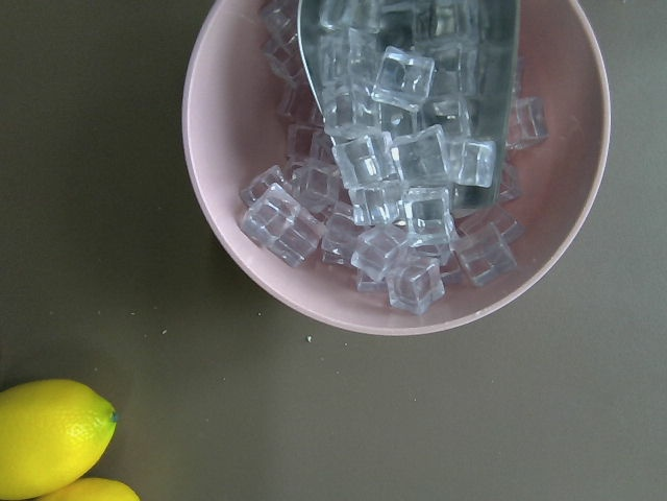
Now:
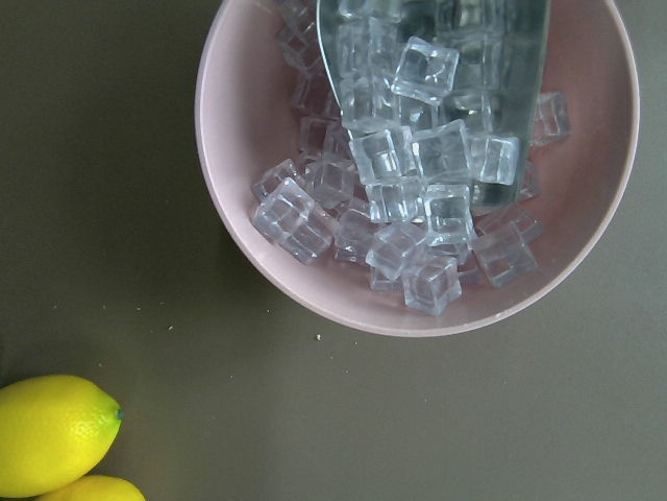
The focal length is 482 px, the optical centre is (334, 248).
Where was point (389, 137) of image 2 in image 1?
[369, 142]
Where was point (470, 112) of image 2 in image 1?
[448, 117]
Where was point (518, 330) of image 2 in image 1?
[504, 329]
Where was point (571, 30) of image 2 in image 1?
[545, 38]
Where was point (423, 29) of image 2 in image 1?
[402, 39]
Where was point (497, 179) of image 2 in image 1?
[476, 181]
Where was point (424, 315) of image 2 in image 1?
[408, 315]
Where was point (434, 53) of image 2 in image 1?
[410, 62]
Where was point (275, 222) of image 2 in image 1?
[263, 227]
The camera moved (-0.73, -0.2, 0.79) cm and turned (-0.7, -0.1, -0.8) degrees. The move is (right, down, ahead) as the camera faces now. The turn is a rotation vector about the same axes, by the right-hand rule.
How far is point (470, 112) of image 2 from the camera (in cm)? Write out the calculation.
Match in image 1: (448, 117)
Lens distortion: small
With the camera's turn undone = (448, 117) rotated by (0.7, 0.1, 0.8) degrees = (451, 112)
Parallax in x = 451 - 470 = -19 px
Pixels from centre = 451 - 334 = 117 px
Depth = (focal length · move right - pixels from centre · move ahead) / parallax = (482 · (-0.73) - 117 · 0.79) / (-19) = (-351.86 - 92.43) / (-19) = -444.29 / (-19) = 23.4 cm
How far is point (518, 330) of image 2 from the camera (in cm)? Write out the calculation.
Match in image 1: (504, 329)
Lens distortion: small
With the camera's turn undone = (504, 329) rotated by (0.7, 0.1, 0.8) degrees = (503, 325)
Parallax in x = 503 - 518 = -15 px
Pixels from centre = 503 - 334 = 169 px
Depth = (focal length · move right - pixels from centre · move ahead) / parallax = (482 · (-0.73) - 169 · 0.79) / (-15) = (-351.86 - 133.51) / (-15) = -485.37 / (-15) = 32.4 cm
